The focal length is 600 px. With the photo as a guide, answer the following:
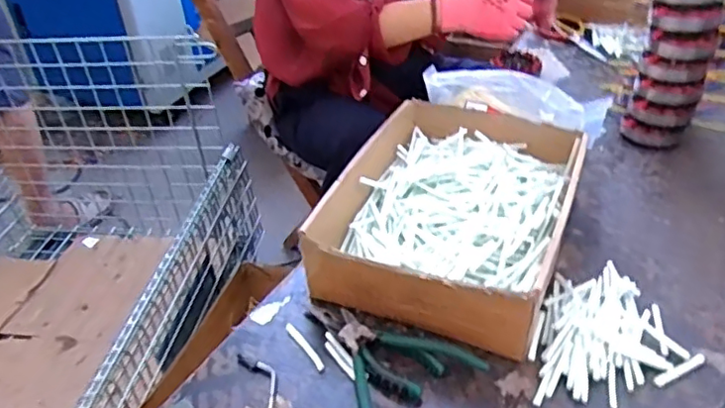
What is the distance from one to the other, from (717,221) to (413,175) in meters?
0.369

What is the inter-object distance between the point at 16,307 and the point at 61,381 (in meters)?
0.285

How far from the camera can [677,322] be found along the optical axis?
602 millimetres

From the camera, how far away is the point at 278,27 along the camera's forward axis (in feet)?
3.662

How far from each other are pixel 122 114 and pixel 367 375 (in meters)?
0.971

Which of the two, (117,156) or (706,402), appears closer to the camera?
(706,402)

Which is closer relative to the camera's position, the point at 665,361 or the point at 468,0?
the point at 665,361

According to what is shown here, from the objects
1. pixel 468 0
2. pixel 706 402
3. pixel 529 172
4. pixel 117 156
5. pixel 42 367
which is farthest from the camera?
pixel 117 156

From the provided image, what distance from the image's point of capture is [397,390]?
54.1 cm

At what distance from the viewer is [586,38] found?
3.780 ft

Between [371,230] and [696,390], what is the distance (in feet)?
1.150

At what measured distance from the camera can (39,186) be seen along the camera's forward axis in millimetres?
1499

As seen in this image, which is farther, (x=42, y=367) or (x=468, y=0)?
(x=42, y=367)

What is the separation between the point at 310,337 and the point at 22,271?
1.085 metres

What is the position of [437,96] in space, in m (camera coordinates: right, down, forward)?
(0.099, -0.142, 0.792)

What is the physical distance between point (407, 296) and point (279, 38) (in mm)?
716

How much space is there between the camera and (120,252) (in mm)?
1450

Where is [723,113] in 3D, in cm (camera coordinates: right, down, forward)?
(53.8, -13.5, 89.6)

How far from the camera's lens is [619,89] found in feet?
3.053

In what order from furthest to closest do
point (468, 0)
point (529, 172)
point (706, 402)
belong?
1. point (468, 0)
2. point (529, 172)
3. point (706, 402)

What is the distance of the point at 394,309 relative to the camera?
1.965 feet

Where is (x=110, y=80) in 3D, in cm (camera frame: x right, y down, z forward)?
(-53.7, -26.3, 128.0)

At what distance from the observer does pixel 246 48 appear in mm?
1354
